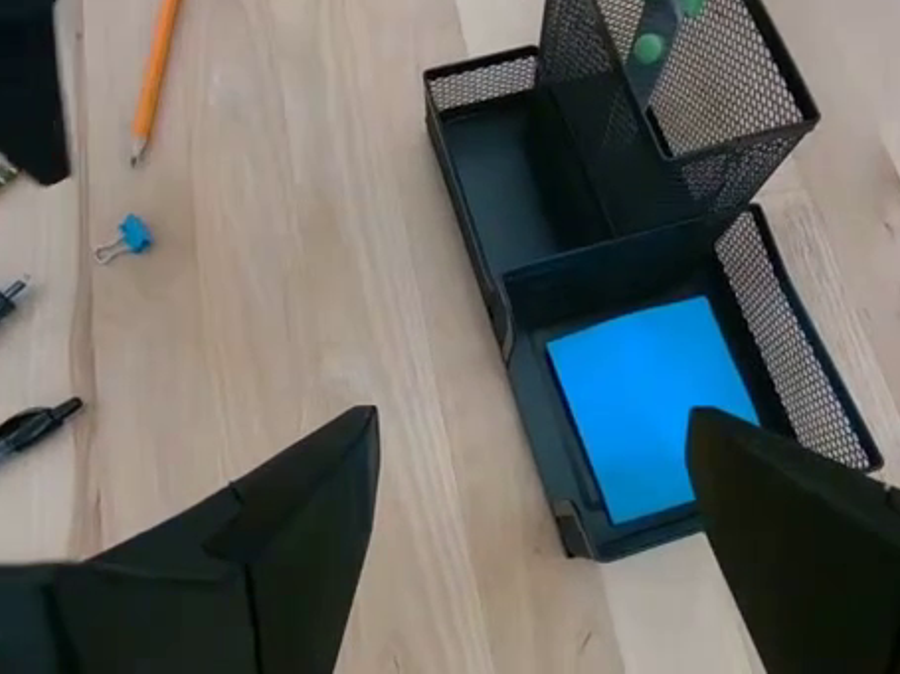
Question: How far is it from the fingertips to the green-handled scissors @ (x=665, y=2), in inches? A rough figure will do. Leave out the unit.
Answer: 7

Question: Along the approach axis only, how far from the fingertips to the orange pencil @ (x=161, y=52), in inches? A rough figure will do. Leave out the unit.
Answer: 9

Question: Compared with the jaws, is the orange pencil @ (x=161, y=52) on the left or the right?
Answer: left

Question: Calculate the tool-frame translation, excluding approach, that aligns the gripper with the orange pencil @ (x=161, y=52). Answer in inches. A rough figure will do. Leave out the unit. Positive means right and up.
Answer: -6, 3

